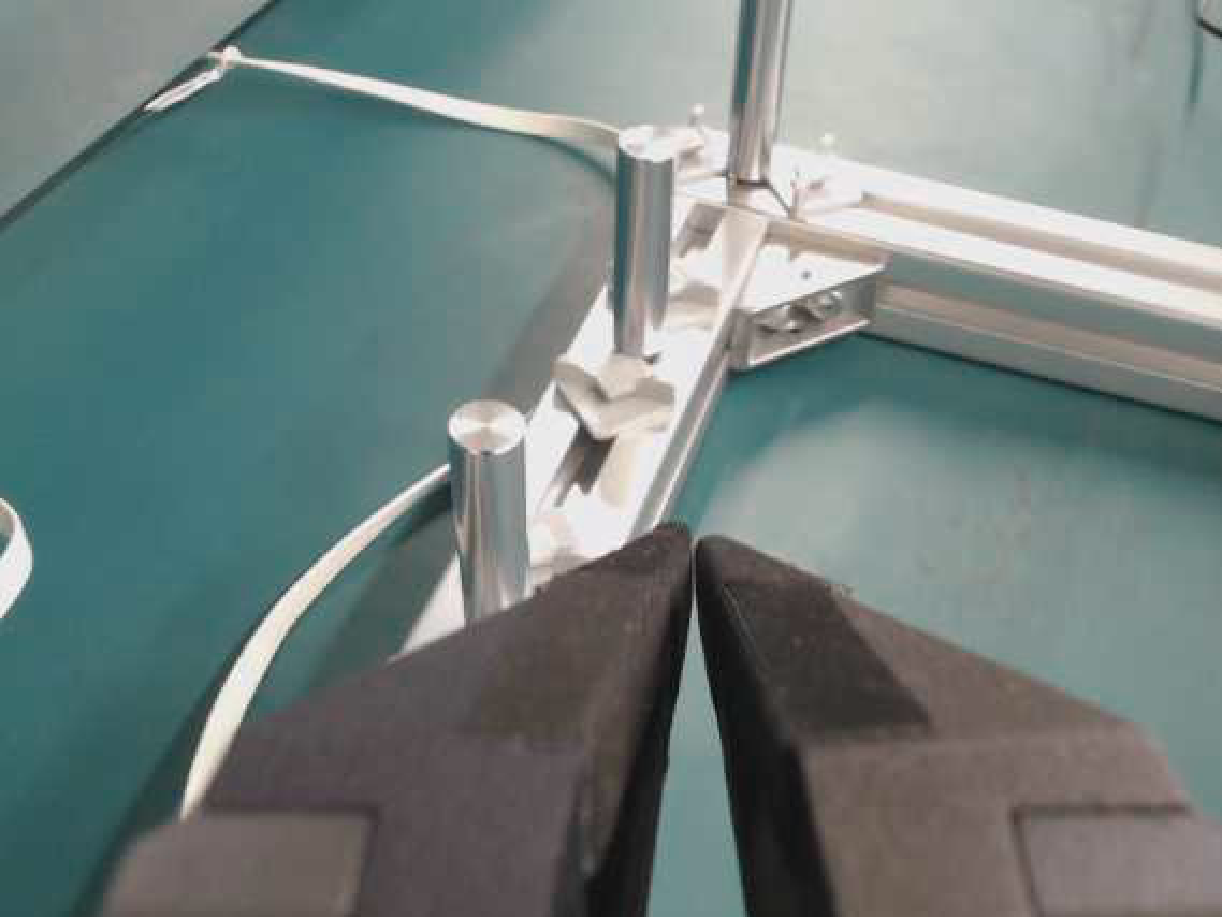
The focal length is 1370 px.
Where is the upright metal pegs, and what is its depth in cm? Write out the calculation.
Location: (490, 505)
Edge pixels: (452, 510), (527, 509)
Size in pixels = √((527 - 452)² + (510 - 509)²) = 75 px
Actual size ≈ 1.1 cm
Distance from the camera = focal length × actual size / size in pixels = 1370 × 1.1 / 75 = 20.1 cm
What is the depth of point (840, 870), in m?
0.088
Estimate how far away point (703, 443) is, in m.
0.319
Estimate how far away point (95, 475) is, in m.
0.300
